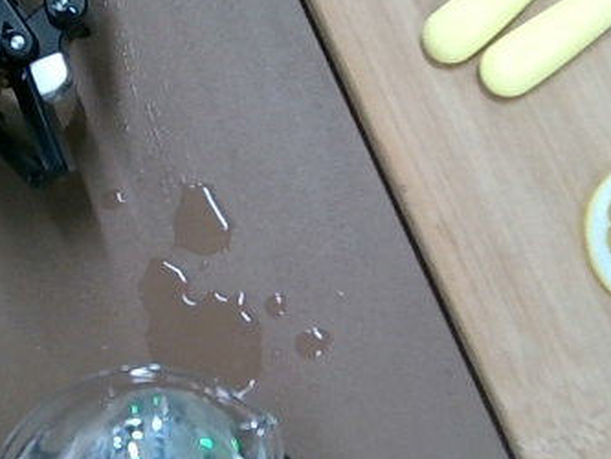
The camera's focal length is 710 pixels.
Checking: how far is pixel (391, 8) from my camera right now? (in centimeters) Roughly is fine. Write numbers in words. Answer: twenty-nine centimetres
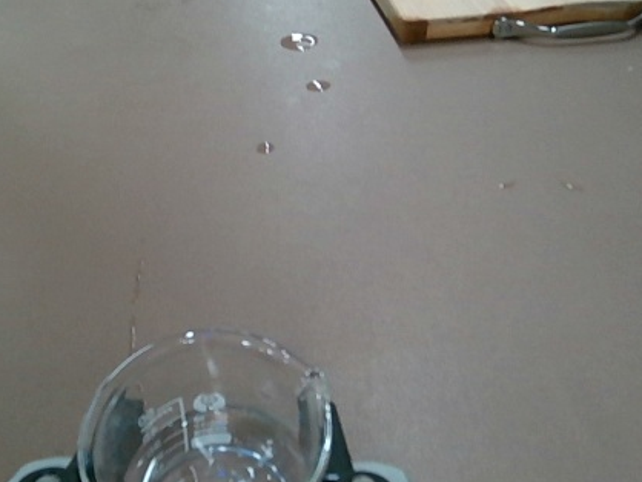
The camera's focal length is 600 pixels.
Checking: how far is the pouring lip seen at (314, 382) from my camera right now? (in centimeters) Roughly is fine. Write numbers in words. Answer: fifteen centimetres
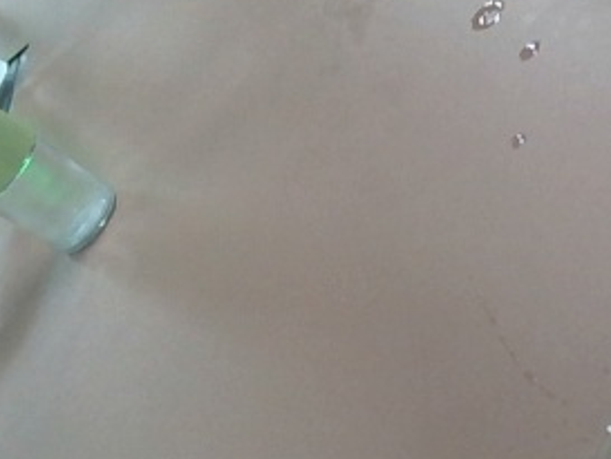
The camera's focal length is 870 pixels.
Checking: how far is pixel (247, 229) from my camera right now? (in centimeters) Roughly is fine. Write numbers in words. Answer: sixty-one centimetres
